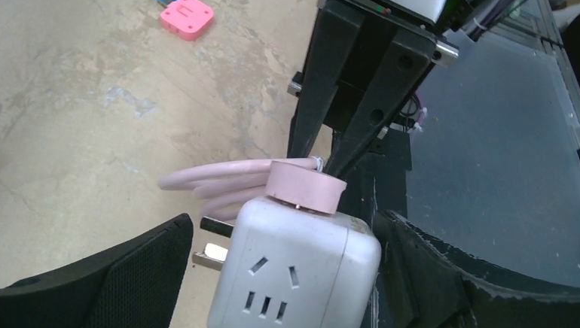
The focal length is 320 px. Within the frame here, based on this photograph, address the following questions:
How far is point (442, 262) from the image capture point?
8.9cm

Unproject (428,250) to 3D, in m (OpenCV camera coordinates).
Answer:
(0.044, 0.027, 0.100)

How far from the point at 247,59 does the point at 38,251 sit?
1.107ft

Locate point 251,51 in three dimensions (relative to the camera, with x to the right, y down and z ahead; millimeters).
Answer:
(-58, -169, 488)

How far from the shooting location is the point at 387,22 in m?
0.158

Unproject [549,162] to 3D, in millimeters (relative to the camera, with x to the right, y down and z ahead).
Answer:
(481, -4, 571)

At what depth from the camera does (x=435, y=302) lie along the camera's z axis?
0.309ft

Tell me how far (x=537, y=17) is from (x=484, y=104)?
0.468m

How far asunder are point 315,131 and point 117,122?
293 mm

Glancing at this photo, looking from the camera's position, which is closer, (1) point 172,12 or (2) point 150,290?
(2) point 150,290

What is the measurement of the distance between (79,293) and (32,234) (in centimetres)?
31.0

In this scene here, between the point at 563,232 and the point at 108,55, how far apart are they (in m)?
0.728

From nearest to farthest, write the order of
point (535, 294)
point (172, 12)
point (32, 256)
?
point (535, 294) → point (32, 256) → point (172, 12)

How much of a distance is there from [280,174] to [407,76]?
0.087 m

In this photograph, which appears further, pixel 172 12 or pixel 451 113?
pixel 451 113

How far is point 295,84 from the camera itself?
0.794ft

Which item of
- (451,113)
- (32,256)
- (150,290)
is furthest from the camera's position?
(451,113)

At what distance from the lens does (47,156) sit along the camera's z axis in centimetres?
34.5

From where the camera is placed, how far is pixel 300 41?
52.6 cm

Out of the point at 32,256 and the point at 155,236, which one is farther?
the point at 32,256

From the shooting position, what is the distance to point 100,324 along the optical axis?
0.273ft

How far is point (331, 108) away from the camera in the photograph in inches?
7.62

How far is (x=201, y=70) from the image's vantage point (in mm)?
448
